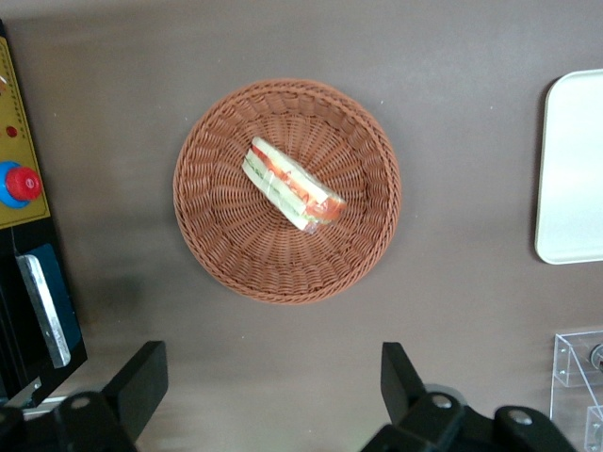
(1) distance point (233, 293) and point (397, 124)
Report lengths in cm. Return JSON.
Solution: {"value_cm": 34.5}
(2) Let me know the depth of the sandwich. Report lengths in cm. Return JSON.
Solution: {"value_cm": 42.0}
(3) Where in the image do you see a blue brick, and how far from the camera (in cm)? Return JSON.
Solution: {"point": null, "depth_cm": null}
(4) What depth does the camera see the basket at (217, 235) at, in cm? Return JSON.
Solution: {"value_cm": 52.5}
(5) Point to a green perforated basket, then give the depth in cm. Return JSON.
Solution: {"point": null, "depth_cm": null}
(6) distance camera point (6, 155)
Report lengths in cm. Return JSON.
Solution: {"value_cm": 44.4}
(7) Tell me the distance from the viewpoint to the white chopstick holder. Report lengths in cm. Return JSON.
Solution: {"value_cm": null}
